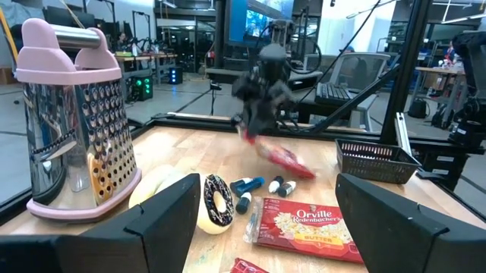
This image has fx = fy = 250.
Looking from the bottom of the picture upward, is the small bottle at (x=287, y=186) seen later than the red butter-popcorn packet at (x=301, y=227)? yes
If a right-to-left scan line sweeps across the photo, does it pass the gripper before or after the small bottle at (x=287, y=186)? after
